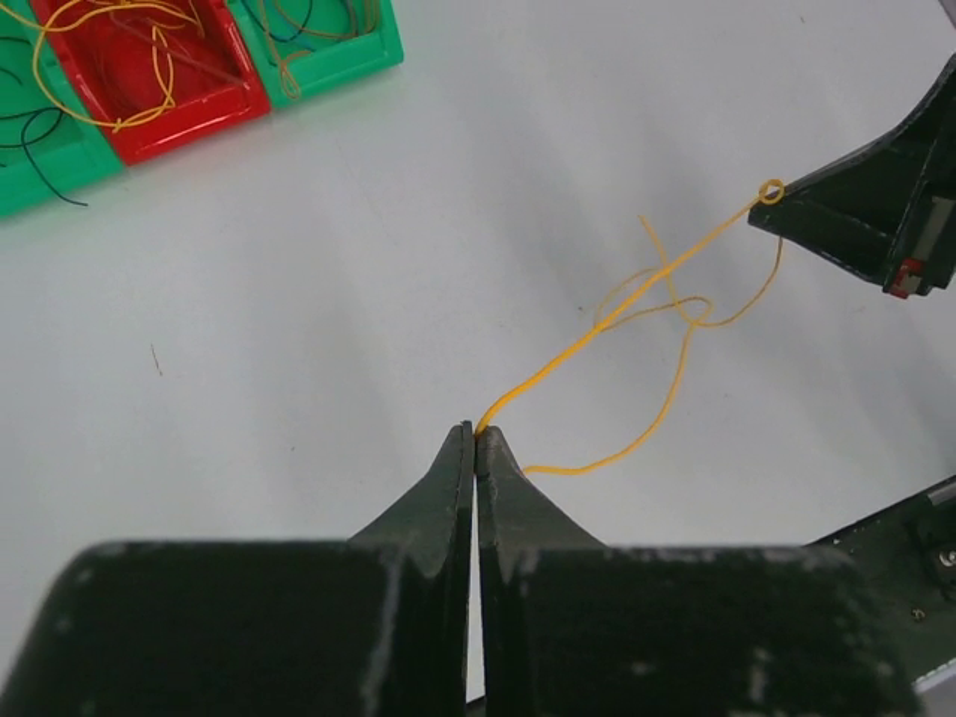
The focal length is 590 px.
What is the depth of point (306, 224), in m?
0.480
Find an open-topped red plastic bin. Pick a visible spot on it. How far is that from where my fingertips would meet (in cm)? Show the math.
Where the fingertips would meet: pixel (475, 432), depth ≈ 14.9 cm
Open-topped red plastic bin: pixel (121, 59), depth ≈ 48.0 cm
Ahead = object depth - fingertip depth = 48.0 - 14.9 = 33.1 cm
Right of the fingertips ≈ -29.9 cm
Down from the fingertips ≈ -27.1 cm
Straight-line distance = sqrt(ahead^2 + right^2 + down^2) = sqrt(33.1^2 + (-29.9)^2 + (-27.1)^2) = 52.2 cm
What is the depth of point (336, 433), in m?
0.446
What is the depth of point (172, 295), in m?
0.452
